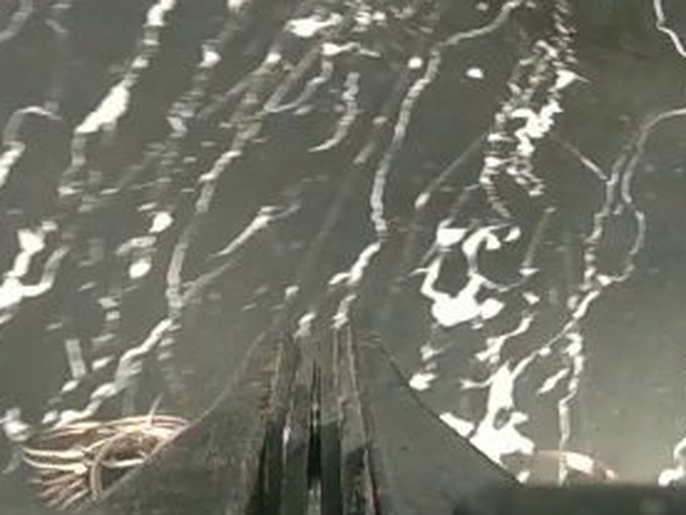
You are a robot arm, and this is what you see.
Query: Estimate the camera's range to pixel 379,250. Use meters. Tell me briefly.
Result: Pixel 379,250 sits 0.386 meters from the camera.
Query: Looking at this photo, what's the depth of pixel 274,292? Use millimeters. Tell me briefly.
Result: The distance from the camera to pixel 274,292 is 391 millimeters.
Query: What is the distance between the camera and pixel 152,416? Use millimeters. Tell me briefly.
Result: The range from the camera to pixel 152,416 is 383 millimeters.
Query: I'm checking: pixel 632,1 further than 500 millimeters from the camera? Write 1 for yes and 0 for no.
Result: 0
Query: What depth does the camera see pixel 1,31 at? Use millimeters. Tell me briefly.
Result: Pixel 1,31 lies at roughly 485 millimeters from the camera.
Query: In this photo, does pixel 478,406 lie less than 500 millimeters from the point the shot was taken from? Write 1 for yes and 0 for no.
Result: 1
